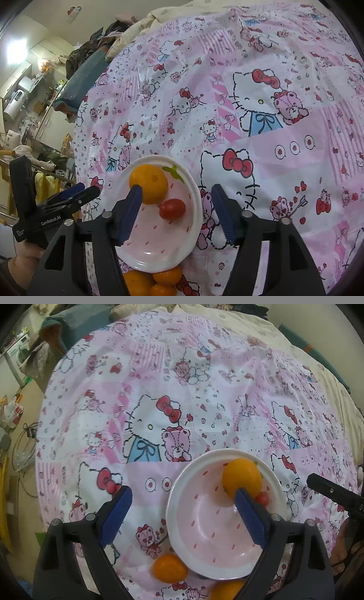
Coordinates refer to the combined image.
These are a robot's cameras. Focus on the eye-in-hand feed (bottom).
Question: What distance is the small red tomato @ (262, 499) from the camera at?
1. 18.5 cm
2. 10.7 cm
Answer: 1. 18.5 cm

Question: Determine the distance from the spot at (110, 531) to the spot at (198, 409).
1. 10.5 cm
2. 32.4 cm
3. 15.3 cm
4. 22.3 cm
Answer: 4. 22.3 cm

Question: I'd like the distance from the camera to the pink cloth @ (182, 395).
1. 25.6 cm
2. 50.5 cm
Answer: 1. 25.6 cm

